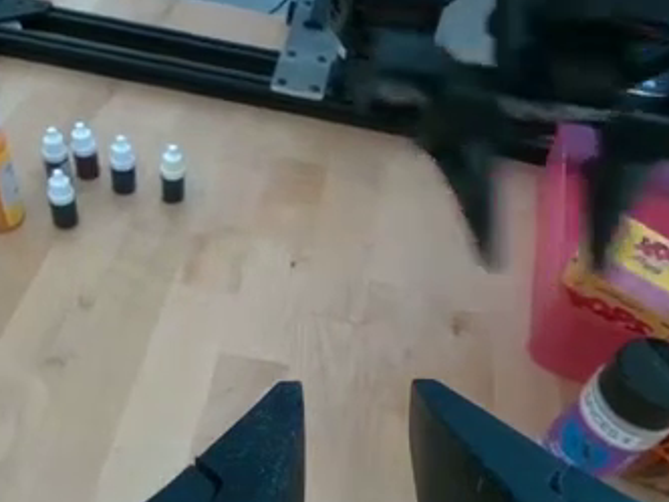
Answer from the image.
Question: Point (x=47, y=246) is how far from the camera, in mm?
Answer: It's 462 mm away.

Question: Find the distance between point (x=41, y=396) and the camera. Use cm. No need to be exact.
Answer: That's 38 cm.

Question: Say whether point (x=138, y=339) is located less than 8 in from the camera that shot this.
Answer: No.

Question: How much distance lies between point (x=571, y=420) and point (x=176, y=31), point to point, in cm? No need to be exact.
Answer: Estimated: 51 cm.

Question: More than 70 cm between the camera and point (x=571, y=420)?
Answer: No.

